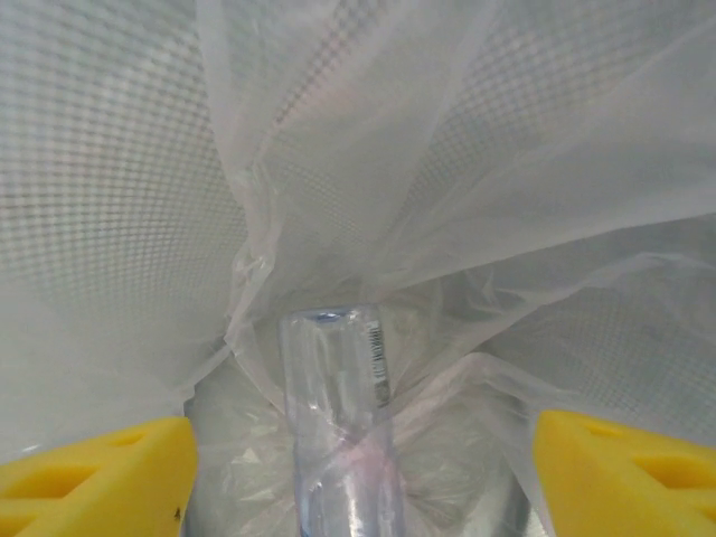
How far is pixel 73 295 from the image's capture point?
0.397 feet

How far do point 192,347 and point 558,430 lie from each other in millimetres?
163

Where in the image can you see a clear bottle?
(337, 425)

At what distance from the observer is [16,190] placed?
3.41 inches

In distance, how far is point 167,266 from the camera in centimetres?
14.1

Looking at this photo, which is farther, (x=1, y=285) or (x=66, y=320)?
(x=66, y=320)

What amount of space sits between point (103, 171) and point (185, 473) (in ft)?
0.222

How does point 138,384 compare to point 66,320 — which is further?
point 138,384

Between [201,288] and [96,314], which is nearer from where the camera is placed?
[96,314]

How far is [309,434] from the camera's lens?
16.7 cm

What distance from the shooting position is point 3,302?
0.105m

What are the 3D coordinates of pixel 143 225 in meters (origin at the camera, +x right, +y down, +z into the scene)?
(-0.059, -0.012, 0.119)

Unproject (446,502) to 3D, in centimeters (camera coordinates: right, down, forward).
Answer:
(5.3, 14.2, 26.3)

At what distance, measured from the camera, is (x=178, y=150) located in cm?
10.4

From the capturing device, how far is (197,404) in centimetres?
25.4

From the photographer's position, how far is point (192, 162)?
0.110 metres

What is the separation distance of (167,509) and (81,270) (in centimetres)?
6.8
